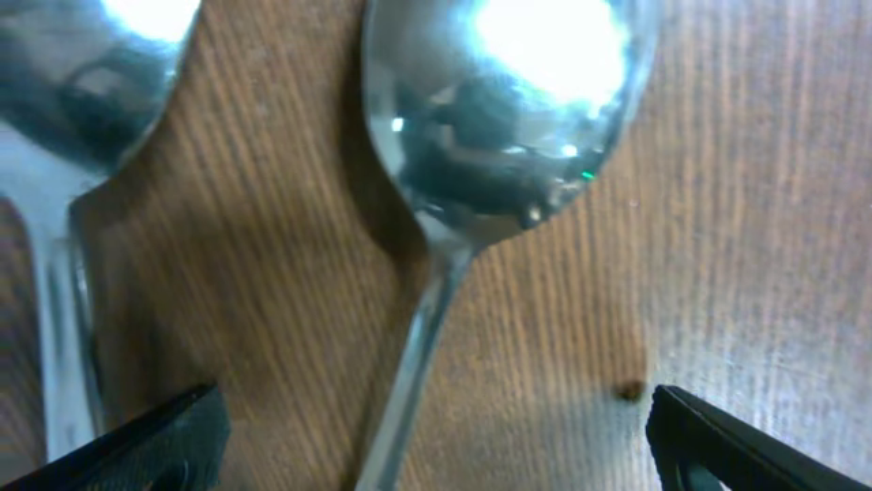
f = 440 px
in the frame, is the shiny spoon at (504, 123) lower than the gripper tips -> No.
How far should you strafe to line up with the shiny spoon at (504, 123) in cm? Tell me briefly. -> 1.1 cm to the right, roughly.
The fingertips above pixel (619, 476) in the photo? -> Yes.
